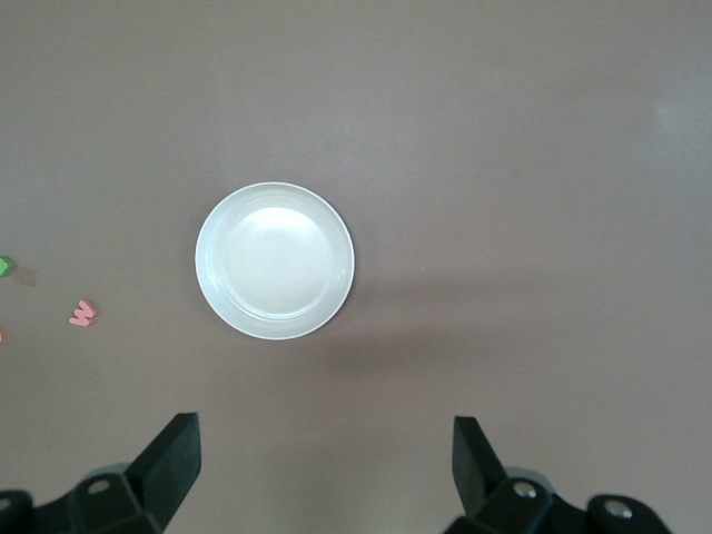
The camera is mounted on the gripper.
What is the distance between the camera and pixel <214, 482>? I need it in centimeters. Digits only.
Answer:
60.8
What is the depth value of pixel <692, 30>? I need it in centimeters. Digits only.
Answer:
51.5
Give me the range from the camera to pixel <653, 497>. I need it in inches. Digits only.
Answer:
23.7
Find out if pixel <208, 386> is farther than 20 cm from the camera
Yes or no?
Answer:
yes
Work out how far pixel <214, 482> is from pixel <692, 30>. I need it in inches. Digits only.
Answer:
33.5
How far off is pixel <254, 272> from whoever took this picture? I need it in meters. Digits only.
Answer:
0.558
